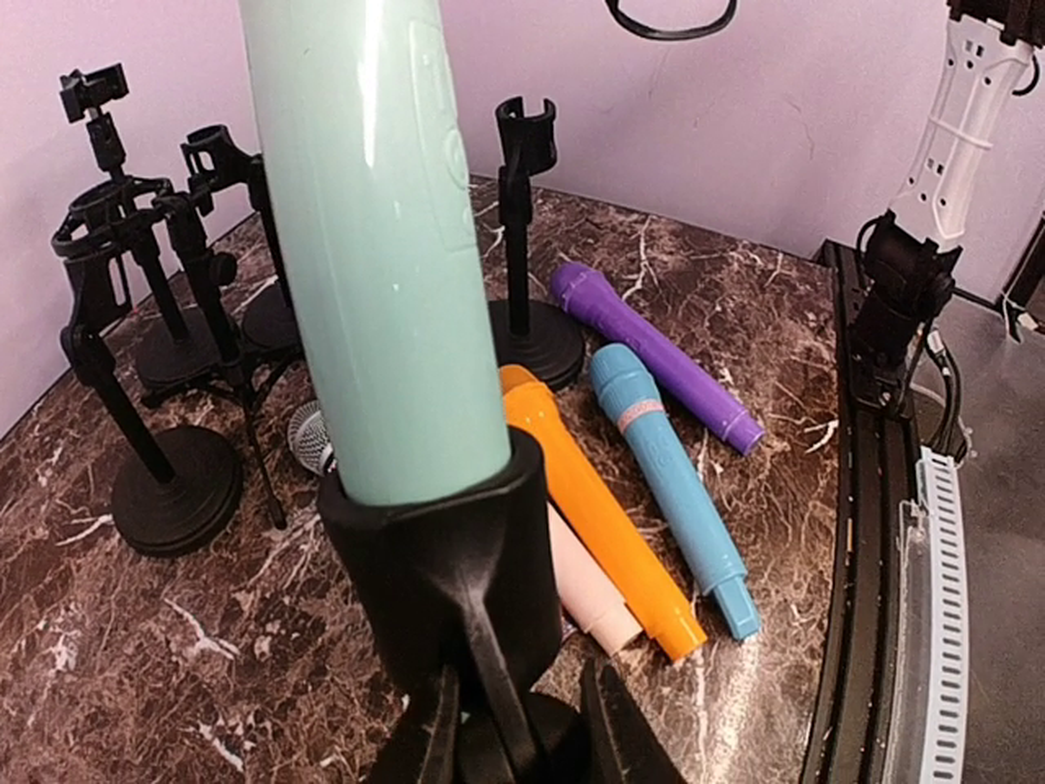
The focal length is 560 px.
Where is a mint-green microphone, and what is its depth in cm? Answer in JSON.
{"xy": [350, 74], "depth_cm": 7.0}
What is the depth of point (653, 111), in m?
0.635
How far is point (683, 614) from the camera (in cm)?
29.5
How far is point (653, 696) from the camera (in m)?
0.285
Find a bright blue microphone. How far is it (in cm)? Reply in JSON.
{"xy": [626, 387], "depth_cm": 39.7}
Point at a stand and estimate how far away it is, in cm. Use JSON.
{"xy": [539, 338], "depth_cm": 46.1}
